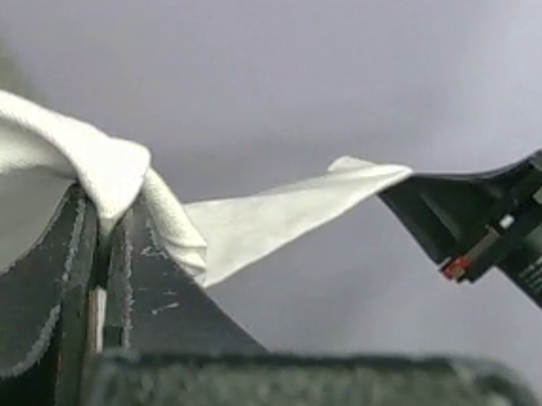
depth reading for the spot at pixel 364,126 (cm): 89.3
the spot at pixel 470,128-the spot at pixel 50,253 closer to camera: spot at pixel 50,253
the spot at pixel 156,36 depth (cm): 96.0
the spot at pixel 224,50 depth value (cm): 93.0
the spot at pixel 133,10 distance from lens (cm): 96.1
